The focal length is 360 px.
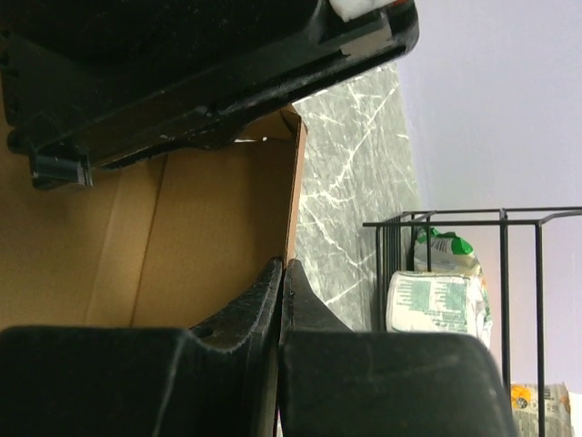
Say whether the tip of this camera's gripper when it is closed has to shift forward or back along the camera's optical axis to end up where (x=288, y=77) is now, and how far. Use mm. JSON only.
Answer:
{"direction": "back", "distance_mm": 68}

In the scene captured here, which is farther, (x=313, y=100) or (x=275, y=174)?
(x=313, y=100)

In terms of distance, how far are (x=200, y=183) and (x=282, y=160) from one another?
0.044 m

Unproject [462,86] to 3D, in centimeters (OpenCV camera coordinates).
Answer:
(26.0, -20.6, 56.1)

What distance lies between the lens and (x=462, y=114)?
0.579m

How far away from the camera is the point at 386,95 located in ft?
1.755

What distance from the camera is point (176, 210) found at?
0.593 ft

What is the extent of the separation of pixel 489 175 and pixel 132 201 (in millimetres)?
586

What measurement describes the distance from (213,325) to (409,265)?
537 millimetres

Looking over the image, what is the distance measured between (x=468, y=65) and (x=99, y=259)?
57.8 centimetres

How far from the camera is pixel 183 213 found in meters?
0.180

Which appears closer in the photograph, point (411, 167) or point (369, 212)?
point (369, 212)

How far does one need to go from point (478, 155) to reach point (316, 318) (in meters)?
0.603

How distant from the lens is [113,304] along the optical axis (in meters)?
0.169

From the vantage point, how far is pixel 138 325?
0.578 feet

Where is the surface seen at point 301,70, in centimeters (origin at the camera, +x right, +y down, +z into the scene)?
(0.1, -3.2, 7.9)

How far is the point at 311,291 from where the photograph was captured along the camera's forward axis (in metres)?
0.101

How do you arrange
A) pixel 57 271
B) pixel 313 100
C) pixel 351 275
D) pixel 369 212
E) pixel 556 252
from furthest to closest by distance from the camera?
1. pixel 556 252
2. pixel 369 212
3. pixel 351 275
4. pixel 313 100
5. pixel 57 271

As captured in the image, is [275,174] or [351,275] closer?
[275,174]

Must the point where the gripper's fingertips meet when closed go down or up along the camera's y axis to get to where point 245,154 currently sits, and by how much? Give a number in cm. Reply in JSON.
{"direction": "up", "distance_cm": 4.8}

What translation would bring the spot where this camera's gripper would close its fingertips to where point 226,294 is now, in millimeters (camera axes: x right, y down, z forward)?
(-27, 17, 13)

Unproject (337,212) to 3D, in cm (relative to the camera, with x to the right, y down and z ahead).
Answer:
(4.3, -0.4, 38.0)

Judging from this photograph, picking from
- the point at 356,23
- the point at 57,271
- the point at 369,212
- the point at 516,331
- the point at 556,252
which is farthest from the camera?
the point at 516,331

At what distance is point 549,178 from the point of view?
0.554 meters

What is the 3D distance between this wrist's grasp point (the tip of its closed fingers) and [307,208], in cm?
18.2

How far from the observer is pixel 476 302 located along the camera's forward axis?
1.329ft

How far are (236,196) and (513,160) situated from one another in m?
0.554
